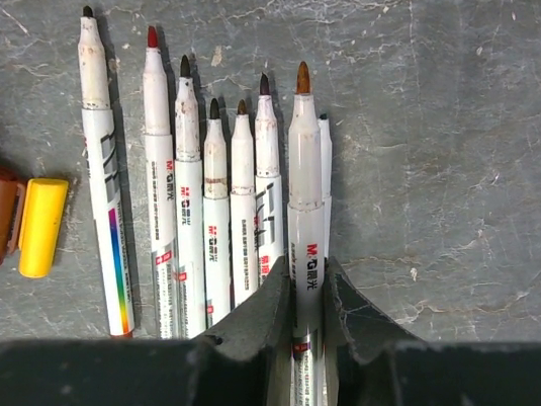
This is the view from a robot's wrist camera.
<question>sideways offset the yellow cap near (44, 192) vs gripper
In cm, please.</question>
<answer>9.7 cm to the left</answer>
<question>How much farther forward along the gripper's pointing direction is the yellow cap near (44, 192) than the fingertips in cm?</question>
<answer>1.9 cm</answer>
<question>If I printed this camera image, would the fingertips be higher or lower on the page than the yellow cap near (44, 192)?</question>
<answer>lower</answer>
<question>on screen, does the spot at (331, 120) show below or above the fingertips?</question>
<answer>above</answer>
